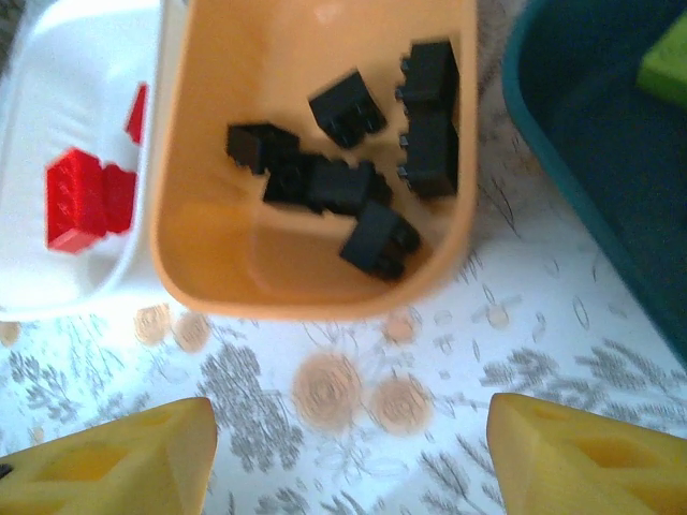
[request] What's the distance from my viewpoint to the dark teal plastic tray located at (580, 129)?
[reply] 19.4cm
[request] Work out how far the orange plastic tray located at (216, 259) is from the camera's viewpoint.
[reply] 23.9cm
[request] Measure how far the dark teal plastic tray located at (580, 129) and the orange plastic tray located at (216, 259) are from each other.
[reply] 19.9cm
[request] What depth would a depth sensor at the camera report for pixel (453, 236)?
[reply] 14.7cm
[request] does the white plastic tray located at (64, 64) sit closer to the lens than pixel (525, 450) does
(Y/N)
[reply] N
